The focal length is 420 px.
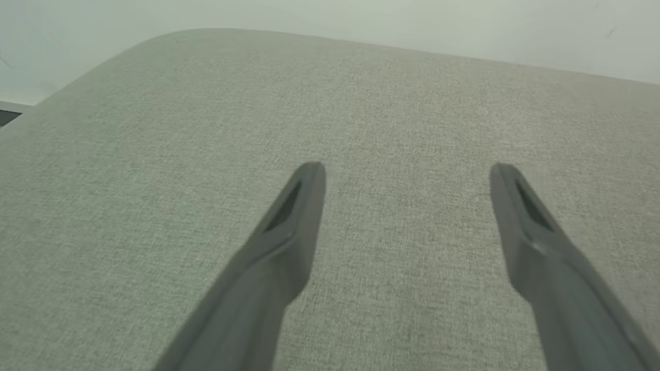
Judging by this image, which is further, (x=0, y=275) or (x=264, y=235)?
(x=0, y=275)

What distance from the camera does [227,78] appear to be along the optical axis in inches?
14.46

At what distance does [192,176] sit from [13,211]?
0.099 meters

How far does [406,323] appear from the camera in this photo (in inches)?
7.39

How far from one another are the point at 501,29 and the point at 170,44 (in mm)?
439

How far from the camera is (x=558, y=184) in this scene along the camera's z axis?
9.53 inches

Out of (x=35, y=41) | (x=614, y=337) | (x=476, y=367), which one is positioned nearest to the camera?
(x=614, y=337)

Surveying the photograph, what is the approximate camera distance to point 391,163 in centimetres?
26.4

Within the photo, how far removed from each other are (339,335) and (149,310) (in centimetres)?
8.8

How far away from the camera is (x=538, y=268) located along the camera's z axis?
0.074 metres

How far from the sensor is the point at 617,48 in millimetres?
533

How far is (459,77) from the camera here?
365 millimetres

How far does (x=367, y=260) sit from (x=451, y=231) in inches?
1.95

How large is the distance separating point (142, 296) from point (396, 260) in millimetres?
122

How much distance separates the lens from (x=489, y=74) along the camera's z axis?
37.5 cm

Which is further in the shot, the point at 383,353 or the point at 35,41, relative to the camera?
the point at 35,41

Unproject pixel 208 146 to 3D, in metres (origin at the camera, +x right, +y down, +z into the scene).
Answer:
(-0.080, -0.027, 0.287)

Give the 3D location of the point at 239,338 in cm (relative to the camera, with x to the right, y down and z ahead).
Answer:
(-1.4, 2.5, 7.0)

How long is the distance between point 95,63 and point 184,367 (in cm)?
83.7

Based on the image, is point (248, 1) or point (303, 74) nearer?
point (303, 74)

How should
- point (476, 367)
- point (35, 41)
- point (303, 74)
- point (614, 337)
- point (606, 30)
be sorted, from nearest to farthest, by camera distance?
point (614, 337), point (476, 367), point (303, 74), point (606, 30), point (35, 41)

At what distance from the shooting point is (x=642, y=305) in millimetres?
181

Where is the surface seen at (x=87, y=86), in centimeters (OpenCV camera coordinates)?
(-21.2, -8.8, 38.6)
